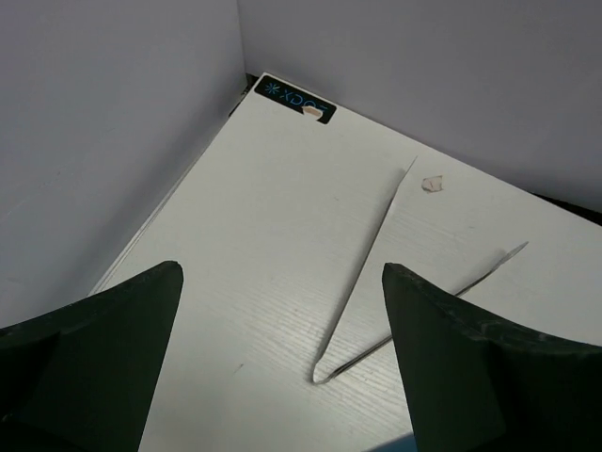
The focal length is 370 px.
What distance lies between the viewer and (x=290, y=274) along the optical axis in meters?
0.40

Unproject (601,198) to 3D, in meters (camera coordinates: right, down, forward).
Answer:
(0.364, -0.037, 0.432)

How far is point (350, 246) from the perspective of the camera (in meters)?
0.42

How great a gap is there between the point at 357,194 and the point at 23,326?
1.295ft

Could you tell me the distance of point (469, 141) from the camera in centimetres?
45.2

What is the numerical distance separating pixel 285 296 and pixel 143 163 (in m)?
0.21

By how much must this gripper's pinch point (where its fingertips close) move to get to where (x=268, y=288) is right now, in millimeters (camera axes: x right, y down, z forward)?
(-22, 47, 248)

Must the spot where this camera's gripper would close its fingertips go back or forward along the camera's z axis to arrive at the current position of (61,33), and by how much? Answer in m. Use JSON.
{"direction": "forward", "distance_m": 0.103}

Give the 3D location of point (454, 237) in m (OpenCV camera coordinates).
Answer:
(0.189, 0.010, 0.432)

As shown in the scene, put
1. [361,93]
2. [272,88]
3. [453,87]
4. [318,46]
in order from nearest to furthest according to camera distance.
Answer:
[453,87]
[318,46]
[361,93]
[272,88]

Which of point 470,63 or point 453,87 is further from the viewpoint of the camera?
point 453,87

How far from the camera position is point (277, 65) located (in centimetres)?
50.0

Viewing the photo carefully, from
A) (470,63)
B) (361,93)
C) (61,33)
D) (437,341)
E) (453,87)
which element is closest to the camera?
(437,341)

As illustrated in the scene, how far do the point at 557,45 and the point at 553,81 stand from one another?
0.121 ft

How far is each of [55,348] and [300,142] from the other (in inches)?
16.74

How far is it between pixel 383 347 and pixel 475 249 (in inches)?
6.38

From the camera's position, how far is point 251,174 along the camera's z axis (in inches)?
17.78

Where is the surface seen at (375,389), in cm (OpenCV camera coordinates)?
(8.1, 15.8, 36.3)

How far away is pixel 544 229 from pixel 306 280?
11.70 inches

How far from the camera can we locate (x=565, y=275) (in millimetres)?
420

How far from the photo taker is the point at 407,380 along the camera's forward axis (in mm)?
118

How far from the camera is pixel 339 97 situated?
0.50 metres

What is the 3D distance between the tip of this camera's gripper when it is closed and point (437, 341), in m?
0.07

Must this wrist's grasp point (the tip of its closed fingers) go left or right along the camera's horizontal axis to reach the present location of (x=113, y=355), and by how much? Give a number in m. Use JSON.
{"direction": "left", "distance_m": 0.043}

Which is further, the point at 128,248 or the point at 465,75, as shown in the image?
the point at 128,248

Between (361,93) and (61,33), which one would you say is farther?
(361,93)

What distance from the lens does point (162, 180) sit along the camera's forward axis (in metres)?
0.45
